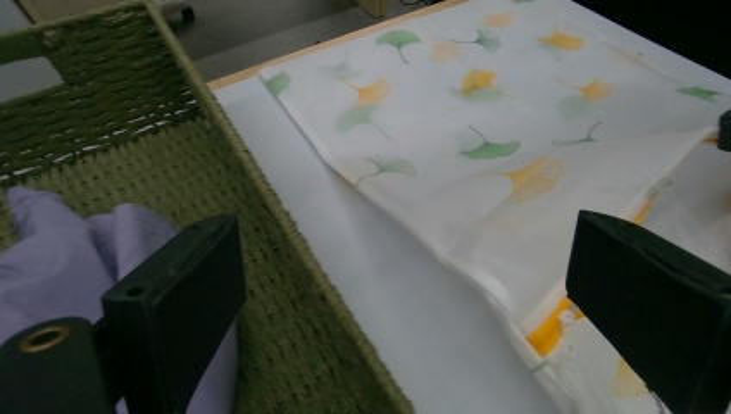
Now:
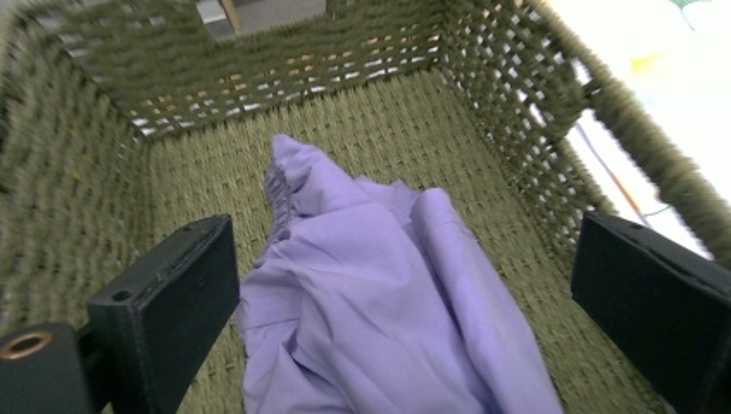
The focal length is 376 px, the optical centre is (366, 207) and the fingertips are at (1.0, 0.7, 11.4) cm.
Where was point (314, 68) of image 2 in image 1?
[76, 130]
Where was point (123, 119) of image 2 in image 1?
out of view
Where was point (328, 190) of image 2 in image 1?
[37, 223]
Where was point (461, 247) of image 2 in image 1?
[135, 242]
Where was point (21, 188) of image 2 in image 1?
out of view
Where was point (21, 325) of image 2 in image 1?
out of view
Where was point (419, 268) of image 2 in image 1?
[88, 264]
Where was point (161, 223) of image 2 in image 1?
out of view
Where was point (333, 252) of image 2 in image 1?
[21, 269]
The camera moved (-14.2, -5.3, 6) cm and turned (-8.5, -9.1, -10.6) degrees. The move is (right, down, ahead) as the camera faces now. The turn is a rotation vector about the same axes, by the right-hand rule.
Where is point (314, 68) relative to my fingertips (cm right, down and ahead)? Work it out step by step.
Same point in image 1: (76, 130)
Lens distortion: small
With the camera's turn undone = (76, 130) rotated by (8.5, 9.1, 10.6) degrees = (172, 36)
Shift in x = 172 - 314 = -142 px
Pixels from centre = 172 - 366 = -194 px
Depth = (focal length * move right - pixels from centre * move ahead) / shift = (376 * (-14.2) - (-194) * 6) / (-142) = (-5339.2 - (-1164)) / (-142) = -4175.2 / (-142) = 29.4 cm
Right of the camera = (x - centre x) * depth / focal length = (314 - 366) * 29.4 / 376 = -4.1 cm
Down from the camera = (y - centre y) * depth / focal length = (68 - 207) * 29.4 / 376 = -10.9 cm
Offset = (right, down, depth) - fingertips = (-4.1, -10.9, 29.4) - (1.0, 0.7, 11.4) = (-5.1, -11.6, 18.0) cm
Between the fingers? no
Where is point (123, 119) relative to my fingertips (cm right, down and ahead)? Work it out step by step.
Same point in image 1: out of view, so can't triangulate
Depth by eye ≈ 26.5 cm
Right of the camera ≈ -17.3 cm
Down from the camera ≈ -6.2 cm
Offset = (right, down, depth) - fingertips = (-17.3, -6.2, 26.5) - (1.0, 0.7, 11.4) = (-18.3, -6.9, 15.1) cm
Between the fingers? no
